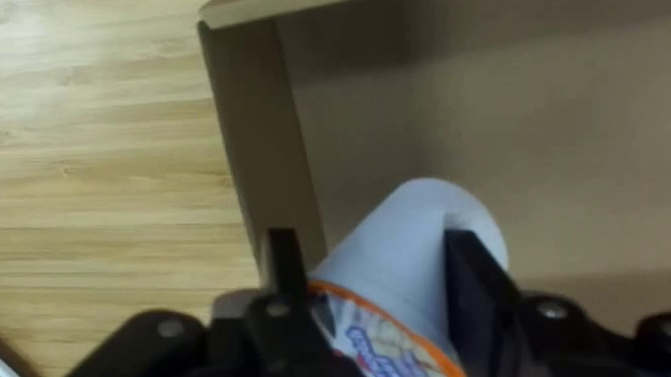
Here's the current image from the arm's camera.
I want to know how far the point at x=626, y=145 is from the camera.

26 cm

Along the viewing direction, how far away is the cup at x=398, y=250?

17 cm

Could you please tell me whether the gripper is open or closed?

The gripper is partly open, with its fingers spread on either side of a white, rounded object.

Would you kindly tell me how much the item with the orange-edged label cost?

I'm sorry, but I can't tell its price from the photo.

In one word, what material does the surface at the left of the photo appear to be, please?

Wood

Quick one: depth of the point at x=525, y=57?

25 cm

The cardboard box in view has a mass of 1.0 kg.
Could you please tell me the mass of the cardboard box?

The cardboard box has a mass of 1.0 kg.

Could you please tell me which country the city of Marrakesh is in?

Morocco

